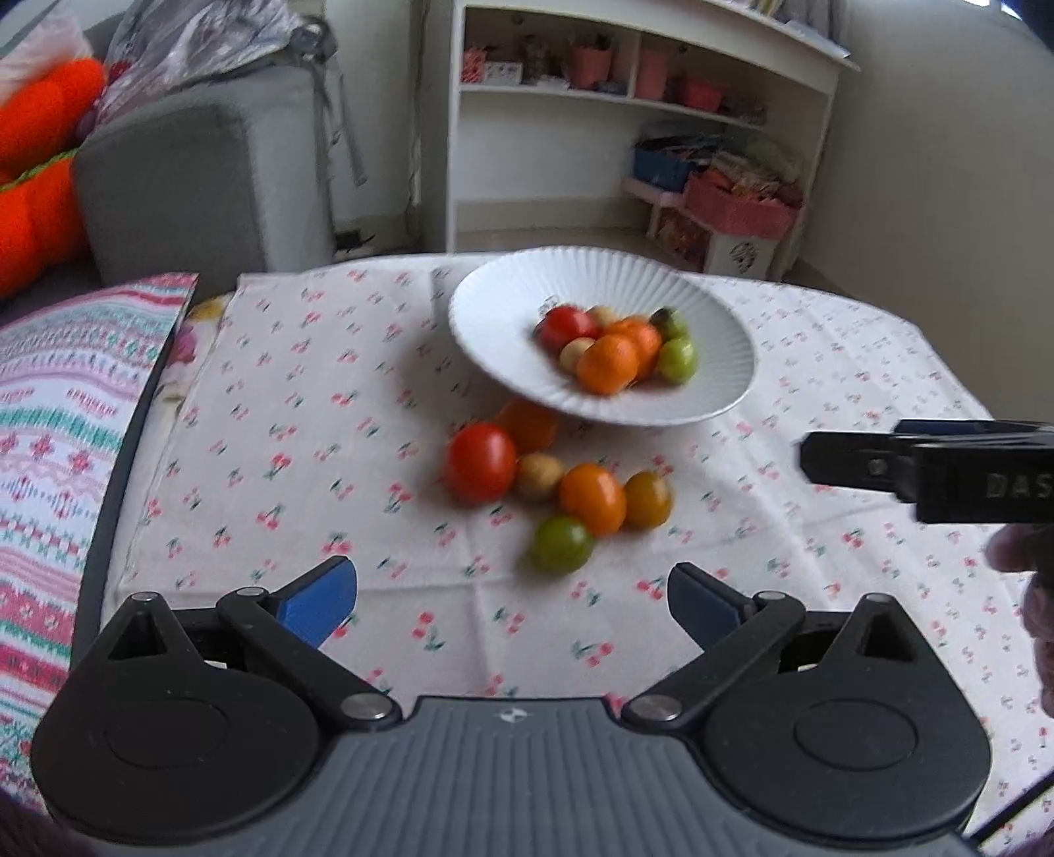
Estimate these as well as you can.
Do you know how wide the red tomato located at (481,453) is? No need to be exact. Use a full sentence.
In reality, the red tomato located at (481,453) is 36 millimeters wide.
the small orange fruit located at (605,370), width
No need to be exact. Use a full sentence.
Measured across, the small orange fruit located at (605,370) comes to 40 millimeters.
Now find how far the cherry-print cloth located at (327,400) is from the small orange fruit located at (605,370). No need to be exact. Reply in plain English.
Straight-line distance, the small orange fruit located at (605,370) to the cherry-print cloth located at (327,400): 179 millimeters.
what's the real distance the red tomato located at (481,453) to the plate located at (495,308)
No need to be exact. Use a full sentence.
The Euclidean distance from the red tomato located at (481,453) to the plate located at (495,308) measures 140 millimeters.
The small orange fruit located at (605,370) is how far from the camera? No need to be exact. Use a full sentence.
The camera is separated from the small orange fruit located at (605,370) by 279 millimeters.
